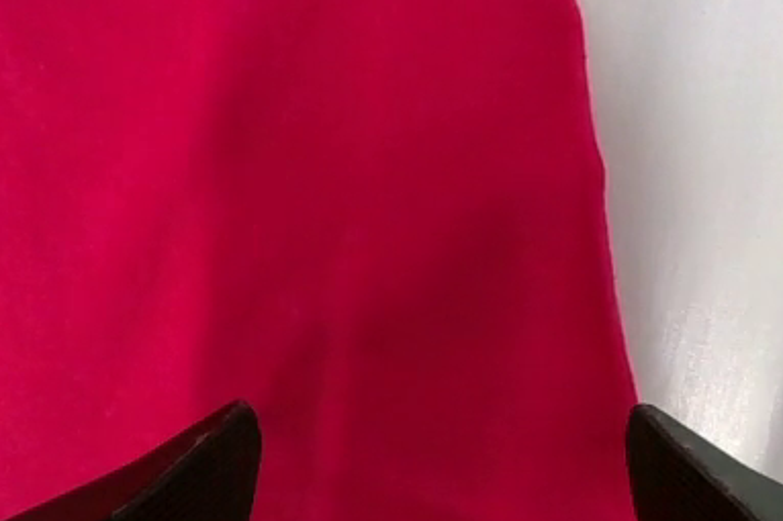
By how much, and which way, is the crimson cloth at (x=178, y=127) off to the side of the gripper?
left by 4.8 centimeters

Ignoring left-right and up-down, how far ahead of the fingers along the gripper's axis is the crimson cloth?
3.9 centimeters

